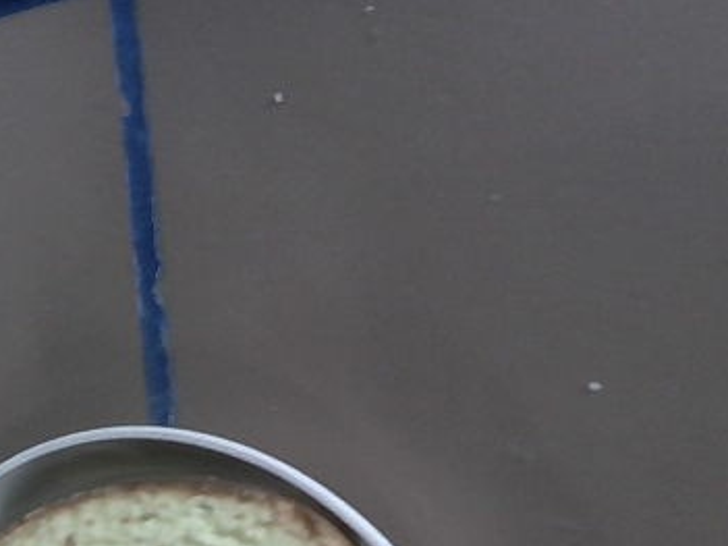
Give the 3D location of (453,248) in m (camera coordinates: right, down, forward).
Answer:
(0.025, -0.007, 0.274)

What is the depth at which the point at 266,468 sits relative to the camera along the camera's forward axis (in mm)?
254

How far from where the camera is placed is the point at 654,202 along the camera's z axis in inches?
10.27

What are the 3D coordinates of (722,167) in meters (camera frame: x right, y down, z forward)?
(0.094, -0.028, 0.257)

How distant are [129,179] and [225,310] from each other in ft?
0.176

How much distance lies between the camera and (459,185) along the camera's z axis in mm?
275

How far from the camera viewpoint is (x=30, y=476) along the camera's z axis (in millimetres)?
278

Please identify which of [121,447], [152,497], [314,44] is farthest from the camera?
[314,44]

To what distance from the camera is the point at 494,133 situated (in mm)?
273

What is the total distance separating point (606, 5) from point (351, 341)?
0.384 ft

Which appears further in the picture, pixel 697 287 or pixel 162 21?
pixel 162 21

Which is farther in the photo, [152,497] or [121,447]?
[121,447]

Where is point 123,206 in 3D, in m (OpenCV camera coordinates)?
(-0.077, -0.021, 0.304)

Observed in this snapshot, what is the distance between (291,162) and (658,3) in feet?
0.365

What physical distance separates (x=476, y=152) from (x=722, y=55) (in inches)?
2.70

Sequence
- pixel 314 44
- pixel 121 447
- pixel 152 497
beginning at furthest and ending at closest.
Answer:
pixel 314 44, pixel 121 447, pixel 152 497

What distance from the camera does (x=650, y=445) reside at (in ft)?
0.842

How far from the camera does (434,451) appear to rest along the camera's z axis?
0.891 ft

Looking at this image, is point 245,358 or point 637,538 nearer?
point 637,538

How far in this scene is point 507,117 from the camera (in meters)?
0.273

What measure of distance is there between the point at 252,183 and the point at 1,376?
0.354 feet

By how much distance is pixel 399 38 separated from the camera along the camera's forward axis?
0.927 feet

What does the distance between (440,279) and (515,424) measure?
0.045 meters
